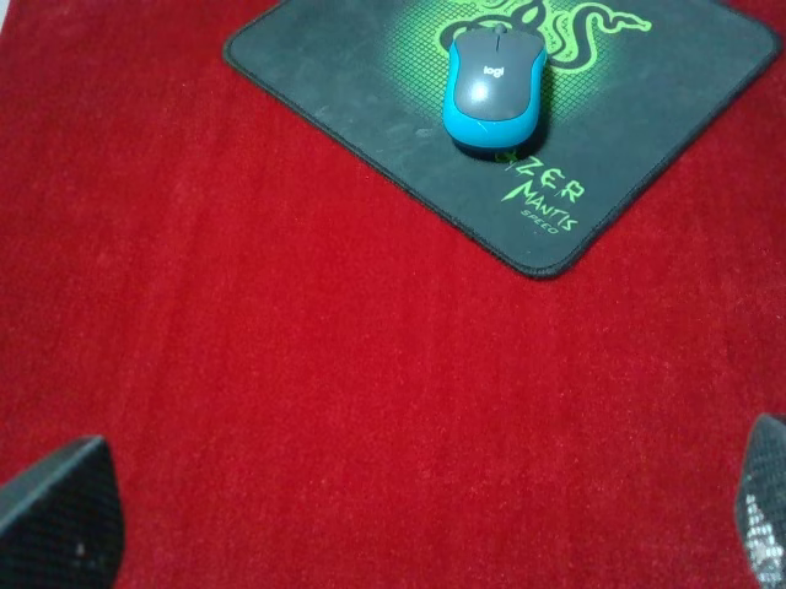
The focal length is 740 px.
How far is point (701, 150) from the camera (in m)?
0.436
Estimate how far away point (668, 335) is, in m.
0.378
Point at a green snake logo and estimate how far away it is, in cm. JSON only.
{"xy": [566, 31], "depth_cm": 48.5}
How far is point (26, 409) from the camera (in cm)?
37.0
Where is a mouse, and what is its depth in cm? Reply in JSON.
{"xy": [498, 61], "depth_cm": 42.3}
